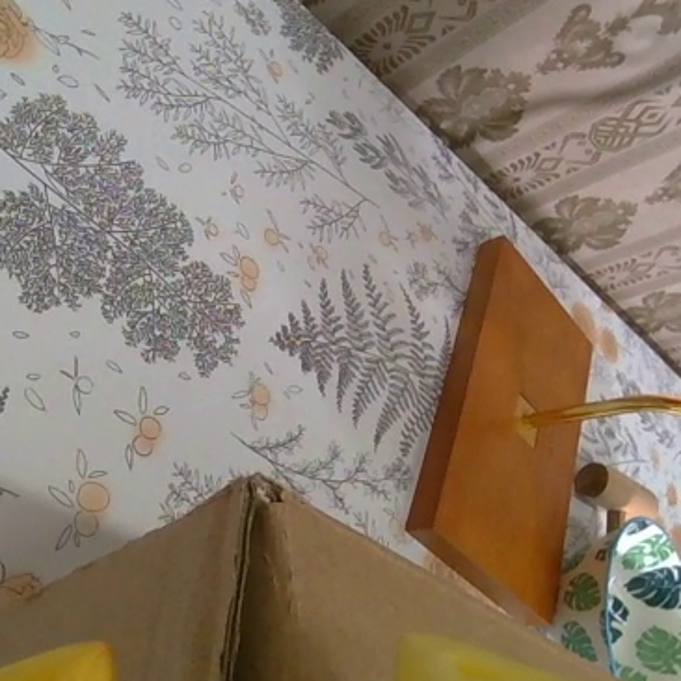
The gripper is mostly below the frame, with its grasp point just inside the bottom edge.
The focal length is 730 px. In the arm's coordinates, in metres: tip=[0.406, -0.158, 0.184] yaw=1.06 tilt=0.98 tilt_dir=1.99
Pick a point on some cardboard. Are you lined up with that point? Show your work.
Cardboard: pixel (252, 620)
Spot straight below the gripper: (206, 669)
Error right in the picture ≈ 0.009 m
Error up in the picture ≈ 0.007 m
Picture right, in the arm's axes = (cos(yaw), sin(yaw)) = (cos(1.06), sin(1.06)) = (0.489, 0.872)
Picture up, in the arm's axes = (-sin(yaw), cos(yaw)) = (-0.872, 0.489)
Move = error right × picture right + error up × picture up = 0.009 × (0.489, 0.872) + 0.007 × (-0.872, 0.489) = (-0.002, 0.011) m
Target = tip + move = (0.406, -0.158) + (-0.002, 0.011) = (0.404, -0.147) m
Distance to move = √((-0.002)² + 0.011²) = 0.011 m
Lined up (within 0.02 m)? 0.011 < 0.02, so yes
